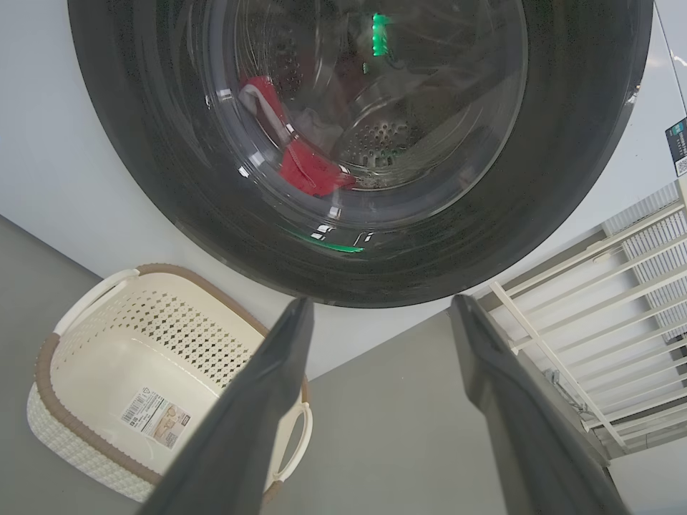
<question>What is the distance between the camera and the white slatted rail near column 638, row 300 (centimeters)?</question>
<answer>around 156.4 centimetres</answer>
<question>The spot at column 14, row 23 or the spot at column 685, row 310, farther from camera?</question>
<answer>the spot at column 685, row 310</answer>
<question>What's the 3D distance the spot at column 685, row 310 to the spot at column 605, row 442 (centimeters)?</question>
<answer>around 117.8 centimetres</answer>
